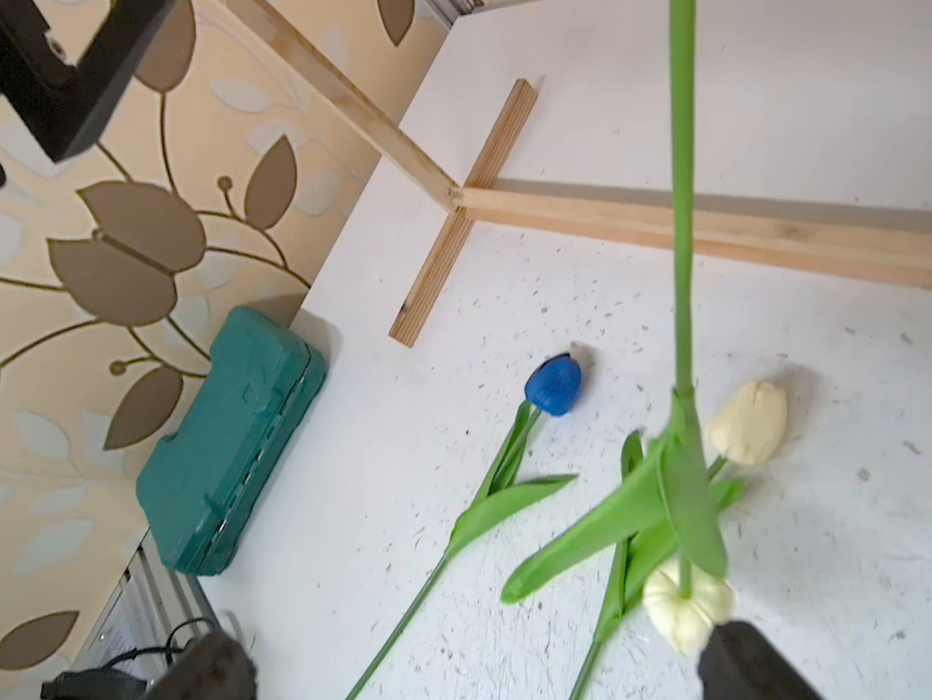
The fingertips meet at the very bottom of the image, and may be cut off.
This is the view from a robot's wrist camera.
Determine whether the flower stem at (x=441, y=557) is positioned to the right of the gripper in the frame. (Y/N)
N

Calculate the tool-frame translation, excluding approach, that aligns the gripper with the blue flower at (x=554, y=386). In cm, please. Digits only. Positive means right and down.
+5.8, +12.7

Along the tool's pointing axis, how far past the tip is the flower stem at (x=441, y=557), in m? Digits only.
0.257

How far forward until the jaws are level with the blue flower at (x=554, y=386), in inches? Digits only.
11.1

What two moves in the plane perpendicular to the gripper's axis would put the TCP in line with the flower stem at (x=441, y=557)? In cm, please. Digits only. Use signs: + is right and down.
-1.9, +24.8

